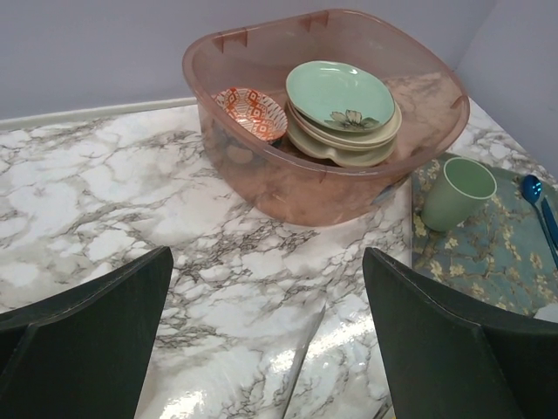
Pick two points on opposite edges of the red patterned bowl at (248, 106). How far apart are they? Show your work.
True span ≈ 11.5 cm
Edge pixels: (226, 89), (284, 133)
Span in pixels = sqrt((284 - 226)^2 + (133 - 89)^2) = 73 px
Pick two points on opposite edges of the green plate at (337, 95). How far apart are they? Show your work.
True span ≈ 19.5 cm
Edge pixels: (287, 78), (392, 114)
Span in pixels = sqrt((392 - 287)^2 + (114 - 78)^2) = 111 px
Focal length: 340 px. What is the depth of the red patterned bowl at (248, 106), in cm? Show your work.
Depth = focal length * true span / span in pixels = 340 * 11.5 / 73 = 53.6 cm
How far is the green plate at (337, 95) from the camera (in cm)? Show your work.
Depth = focal length * true span / span in pixels = 340 * 19.5 / 111 = 59.7 cm
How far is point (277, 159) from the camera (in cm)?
37.5
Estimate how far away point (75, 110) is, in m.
0.581
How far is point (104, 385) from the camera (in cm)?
9.4
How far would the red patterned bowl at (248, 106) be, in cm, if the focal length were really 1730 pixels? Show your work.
Depth = focal length * true span / span in pixels = 1730 * 11.5 / 73 = 272.5 cm
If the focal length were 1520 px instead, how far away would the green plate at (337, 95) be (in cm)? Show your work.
Depth = focal length * true span / span in pixels = 1520 * 19.5 / 111 = 267.0 cm
